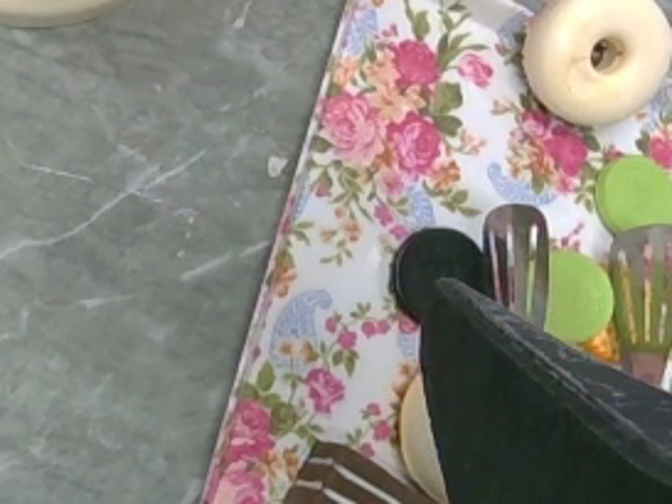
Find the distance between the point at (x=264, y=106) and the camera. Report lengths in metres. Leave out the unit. 0.441
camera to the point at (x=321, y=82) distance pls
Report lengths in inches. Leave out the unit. 17.9
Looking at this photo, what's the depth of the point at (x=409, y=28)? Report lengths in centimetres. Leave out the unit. 47.7
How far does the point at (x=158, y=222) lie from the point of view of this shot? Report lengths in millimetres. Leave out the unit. 412
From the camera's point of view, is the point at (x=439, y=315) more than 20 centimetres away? No.
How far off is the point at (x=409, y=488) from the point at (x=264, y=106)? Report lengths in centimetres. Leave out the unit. 17.7
